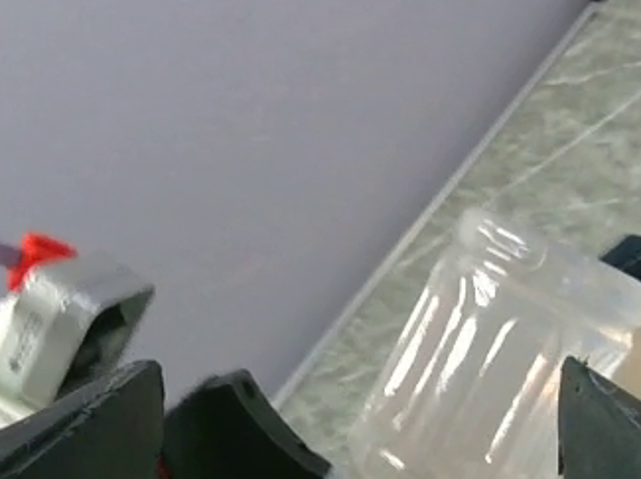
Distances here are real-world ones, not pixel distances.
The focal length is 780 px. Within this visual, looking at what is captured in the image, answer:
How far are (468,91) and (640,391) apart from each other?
1.585 feet

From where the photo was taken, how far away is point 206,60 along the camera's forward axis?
63.1 cm

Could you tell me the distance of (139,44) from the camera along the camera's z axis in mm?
601

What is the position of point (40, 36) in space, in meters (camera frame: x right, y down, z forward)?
(-0.194, -0.141, 0.565)

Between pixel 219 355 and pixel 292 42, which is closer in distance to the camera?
pixel 292 42

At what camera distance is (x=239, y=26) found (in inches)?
24.92

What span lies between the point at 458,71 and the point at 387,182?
0.418 feet

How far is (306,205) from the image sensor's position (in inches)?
28.65

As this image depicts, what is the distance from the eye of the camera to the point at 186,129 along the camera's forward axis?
2.112 feet

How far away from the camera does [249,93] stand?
65.9cm

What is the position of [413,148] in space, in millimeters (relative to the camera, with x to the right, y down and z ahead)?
(92, -89, 765)

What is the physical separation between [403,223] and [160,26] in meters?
0.32

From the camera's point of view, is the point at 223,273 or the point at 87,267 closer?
the point at 87,267

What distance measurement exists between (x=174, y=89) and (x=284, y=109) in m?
0.10

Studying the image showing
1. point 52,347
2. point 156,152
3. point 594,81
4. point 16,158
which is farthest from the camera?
point 594,81

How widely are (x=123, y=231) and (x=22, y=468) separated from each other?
1.867 ft

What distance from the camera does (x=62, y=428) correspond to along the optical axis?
109 mm

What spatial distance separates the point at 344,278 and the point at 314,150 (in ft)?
0.47

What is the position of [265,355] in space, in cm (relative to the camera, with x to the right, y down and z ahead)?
(-5.4, 11.6, 77.1)

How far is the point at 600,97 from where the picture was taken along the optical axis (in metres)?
0.69

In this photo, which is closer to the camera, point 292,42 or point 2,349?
point 2,349

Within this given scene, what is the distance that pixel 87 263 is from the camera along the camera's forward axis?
24.5 centimetres

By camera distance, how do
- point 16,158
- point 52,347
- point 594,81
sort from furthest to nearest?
point 594,81 > point 16,158 > point 52,347
